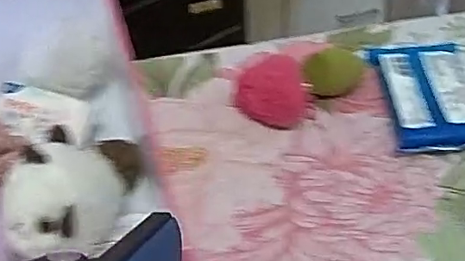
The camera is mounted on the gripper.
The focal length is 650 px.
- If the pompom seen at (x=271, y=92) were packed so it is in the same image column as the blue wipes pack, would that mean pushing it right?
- yes
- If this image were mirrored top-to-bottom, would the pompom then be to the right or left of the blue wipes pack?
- left
